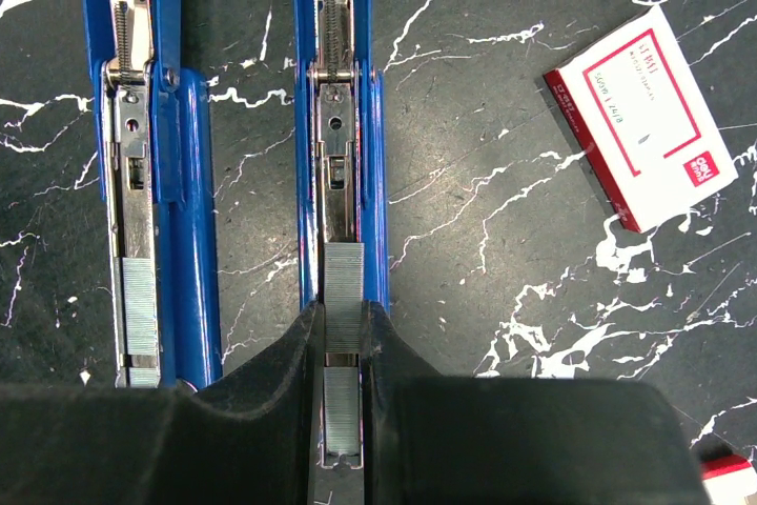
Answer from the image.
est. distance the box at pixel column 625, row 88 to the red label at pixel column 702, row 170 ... 42 millimeters
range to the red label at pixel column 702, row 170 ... 162 millimeters
